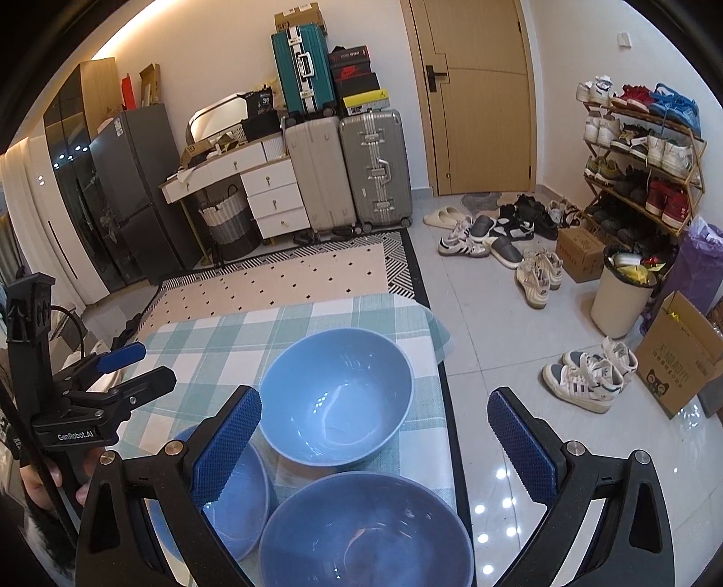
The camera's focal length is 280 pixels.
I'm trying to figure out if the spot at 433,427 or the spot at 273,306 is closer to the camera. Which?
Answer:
The spot at 433,427.
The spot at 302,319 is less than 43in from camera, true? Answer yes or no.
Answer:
Yes.
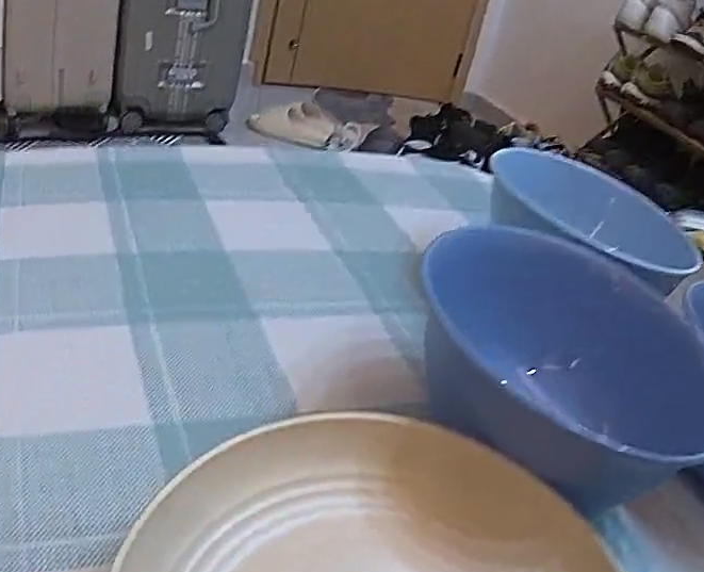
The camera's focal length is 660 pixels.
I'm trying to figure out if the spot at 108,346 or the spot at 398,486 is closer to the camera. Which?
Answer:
The spot at 398,486.
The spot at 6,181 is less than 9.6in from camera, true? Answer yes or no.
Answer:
No.
